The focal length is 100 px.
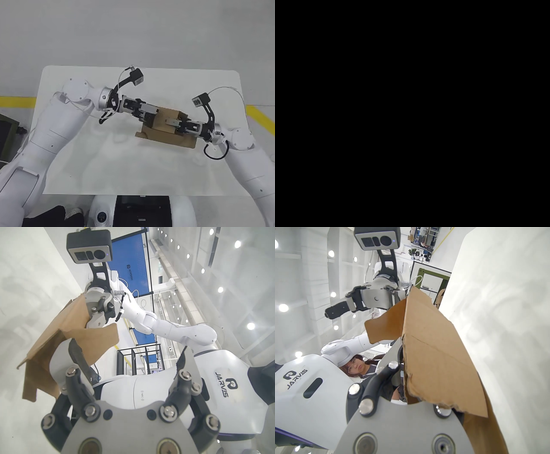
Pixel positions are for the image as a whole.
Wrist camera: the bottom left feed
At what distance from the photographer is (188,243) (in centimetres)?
417.8

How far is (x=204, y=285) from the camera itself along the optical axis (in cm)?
414.2

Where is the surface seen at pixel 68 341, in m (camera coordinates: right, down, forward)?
(-0.062, -0.001, 0.099)

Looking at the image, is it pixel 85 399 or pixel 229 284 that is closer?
pixel 85 399

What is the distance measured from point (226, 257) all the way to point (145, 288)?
286.1cm

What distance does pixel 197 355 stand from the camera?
0.41 metres

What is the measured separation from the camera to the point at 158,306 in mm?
5953

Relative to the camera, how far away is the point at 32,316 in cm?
26.4

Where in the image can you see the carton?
[56, 330]

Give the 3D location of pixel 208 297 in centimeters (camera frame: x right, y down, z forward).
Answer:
(318.7, -183.6, 404.7)

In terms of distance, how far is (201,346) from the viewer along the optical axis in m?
0.45

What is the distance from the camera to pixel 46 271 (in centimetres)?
31.7

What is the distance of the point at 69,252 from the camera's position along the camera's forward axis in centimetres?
14.5

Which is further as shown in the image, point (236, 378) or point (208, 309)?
point (208, 309)

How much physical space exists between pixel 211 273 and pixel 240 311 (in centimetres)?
182.3

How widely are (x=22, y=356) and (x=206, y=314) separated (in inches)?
218.52

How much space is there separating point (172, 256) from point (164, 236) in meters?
1.44
